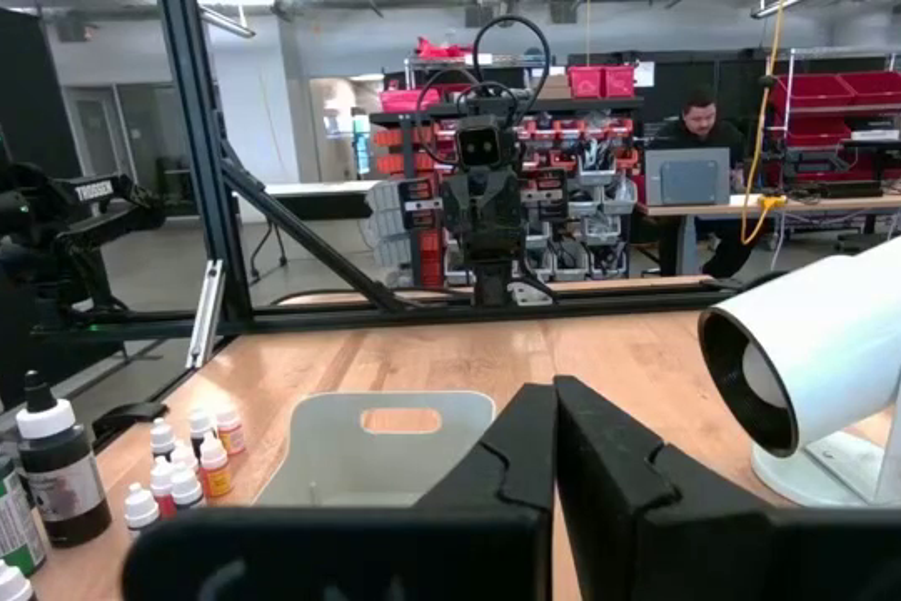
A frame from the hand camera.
1. left/right distance from the fingertips to the white cap seen at 142,510
Report lengths in centimeters. Use signs: + is right.
-23.8
2. left/right distance from the fingertips to the bottle seen at 57,459
Report lengths in centimeters. Count right as positive.
-29.3
3. What's the along-axis gap between the gripper tips and the bottle seen at 57,459? Report lengths in centimeters.
19.1
4. From the wrist camera's point of view, how high or low is the bottle seen at 57,459 relative to the gripper's aim? Report lengths in centimeters. Use signs: + is up.
-15.7
5. From the fingertips, how far forward (along the gripper axis) is the white cap seen at 142,510? Report lengths in centimeters.
17.9
6. In the gripper frame, how far must I translate up or down so I'm aligned with the white cap seen at 142,510? Report lengths in centimeters. Use signs: + is up.
-18.6
